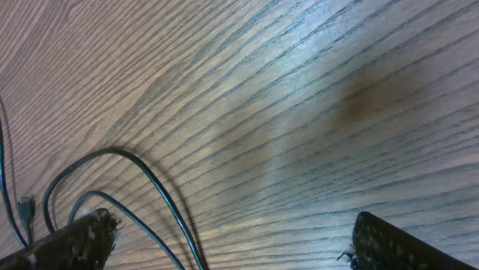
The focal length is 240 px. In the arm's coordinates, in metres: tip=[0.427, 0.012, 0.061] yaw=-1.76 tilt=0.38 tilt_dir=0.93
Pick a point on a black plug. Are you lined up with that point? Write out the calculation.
Black plug: pixel (25, 202)
Going straight down, the gripper lands at: (273, 162)
Error right in the image ≈ -0.284 m
Error up in the image ≈ -0.090 m
Image right, in the arm's axes = (cos(yaw), sin(yaw)) = (cos(-1.76), sin(-1.76)) = (-0.188, -0.982)
Image up, in the arm's axes = (-sin(yaw), cos(yaw)) = (0.982, -0.188)
Move = error right × image right + error up × image up = -0.284 × (-0.188, -0.982) + (-0.090) × (0.982, -0.188) = (-0.035, 0.296) m
Goal = tip + move = (0.427, 0.012) + (-0.035, 0.296) = (0.392, 0.308) m
Distance to move = √((-0.035)² + 0.296²) = 0.298 m
Lined up (within 0.02 m)? 0.298 ≥ 0.02, so no
